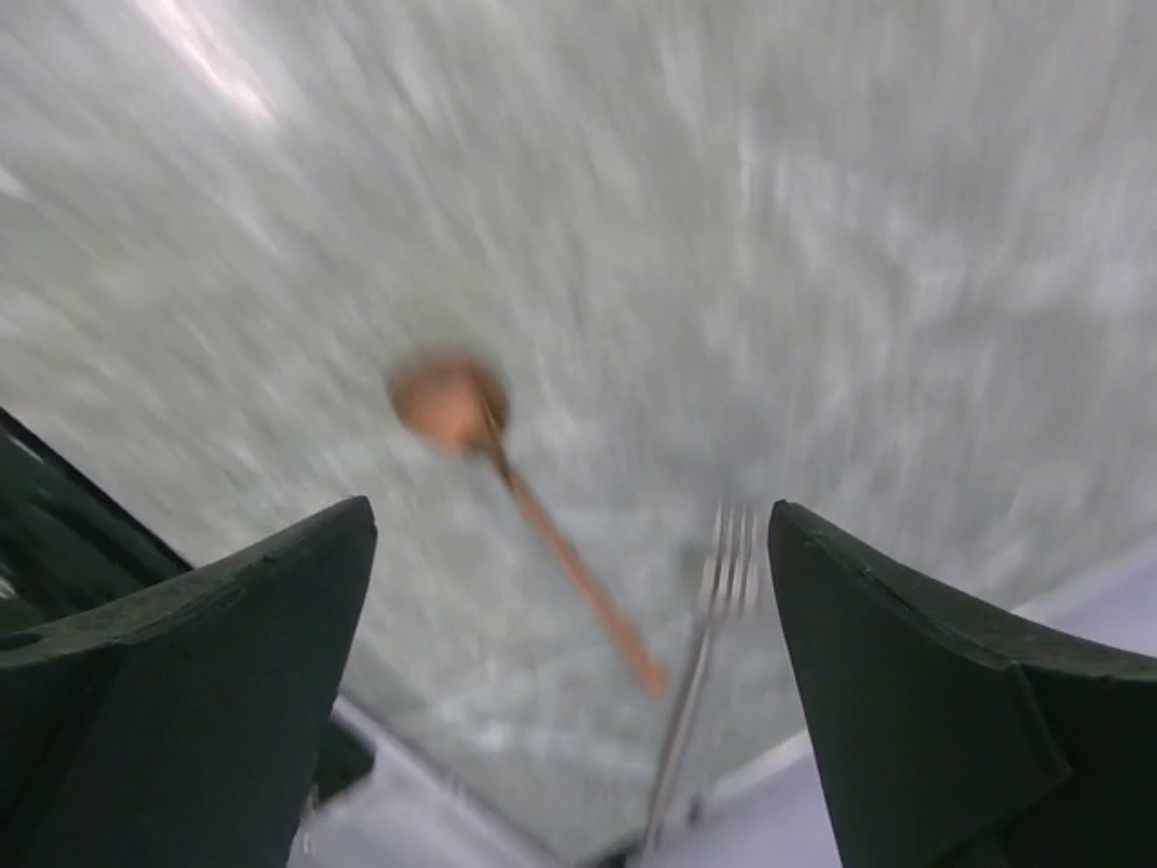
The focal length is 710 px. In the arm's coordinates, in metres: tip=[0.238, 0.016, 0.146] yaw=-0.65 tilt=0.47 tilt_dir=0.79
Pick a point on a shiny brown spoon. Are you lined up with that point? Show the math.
Shiny brown spoon: at (447, 398)
Where the gripper would land: (559, 331)
Error right in the picture ≈ -0.044 m
Error up in the picture ≈ -0.022 m
Picture right, in the arm's axes = (cos(yaw), sin(yaw)) = (cos(-0.65), sin(-0.65)) = (0.796, -0.605)
Picture up, in the arm's axes = (-sin(yaw), cos(yaw)) = (0.605, 0.796)
Move = error right · picture right + error up · picture up = -0.044 · (0.796, -0.605) + (-0.022) · (0.605, 0.796) = (-0.048, 0.009) m
Target = tip + move = (0.238, 0.016) + (-0.048, 0.009) = (0.190, 0.025) m
Distance to move = √((-0.048)² + 0.009²) = 0.049 m
Lined up (within 0.02 m)? 0.049 ≥ 0.02, so no
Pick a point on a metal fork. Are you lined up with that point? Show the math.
Metal fork: at (729, 595)
Where the gripper would land: (559, 331)
Error right in the picture ≈ 0.077 m
Error up in the picture ≈ -0.131 m
Picture right, in the arm's axes = (cos(yaw), sin(yaw)) = (cos(-0.65), sin(-0.65)) = (0.796, -0.605)
Picture up, in the arm's axes = (-sin(yaw), cos(yaw)) = (0.605, 0.796)
Move = error right · picture right + error up · picture up = 0.077 · (0.796, -0.605) + (-0.131) · (0.605, 0.796) = (-0.018, -0.151) m
Target = tip + move = (0.238, 0.016) + (-0.018, -0.151) = (0.220, -0.135) m
Distance to move = √((-0.018)² + (-0.151)²) = 0.152 m
Lined up (within 0.02 m)? 0.152 ≥ 0.02, so no
